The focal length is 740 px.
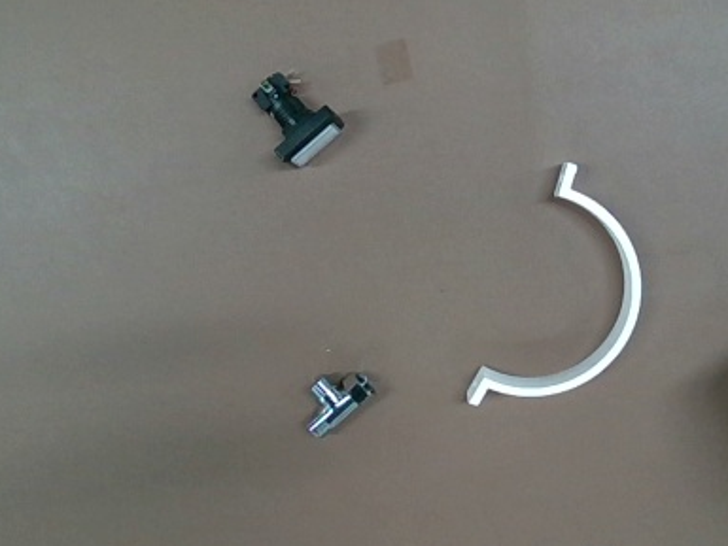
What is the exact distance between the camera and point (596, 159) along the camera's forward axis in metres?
0.537

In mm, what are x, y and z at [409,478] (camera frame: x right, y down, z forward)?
(37, 166, 583)

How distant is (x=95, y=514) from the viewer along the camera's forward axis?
615mm

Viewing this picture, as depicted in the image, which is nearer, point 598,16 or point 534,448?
point 598,16

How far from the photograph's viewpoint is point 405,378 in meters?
0.573

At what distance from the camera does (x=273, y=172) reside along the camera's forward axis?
0.564m

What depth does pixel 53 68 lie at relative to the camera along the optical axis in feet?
1.875

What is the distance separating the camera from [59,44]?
0.569 metres

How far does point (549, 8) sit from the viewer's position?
0.528 m

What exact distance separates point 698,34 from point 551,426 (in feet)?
1.026

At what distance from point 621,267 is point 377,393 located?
212 millimetres

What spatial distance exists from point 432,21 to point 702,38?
197mm

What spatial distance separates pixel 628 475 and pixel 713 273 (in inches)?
6.78

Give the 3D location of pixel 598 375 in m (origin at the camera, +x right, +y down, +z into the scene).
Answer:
(0.183, 0.079, 0.557)

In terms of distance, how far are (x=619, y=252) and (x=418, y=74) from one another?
0.201 m

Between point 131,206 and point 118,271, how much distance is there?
0.052 m

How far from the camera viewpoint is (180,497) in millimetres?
605

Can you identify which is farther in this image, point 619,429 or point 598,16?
point 619,429

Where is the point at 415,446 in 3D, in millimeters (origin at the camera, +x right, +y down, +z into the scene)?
(41, 139, 579)

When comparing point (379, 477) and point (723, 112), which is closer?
point (723, 112)

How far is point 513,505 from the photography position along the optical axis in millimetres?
577
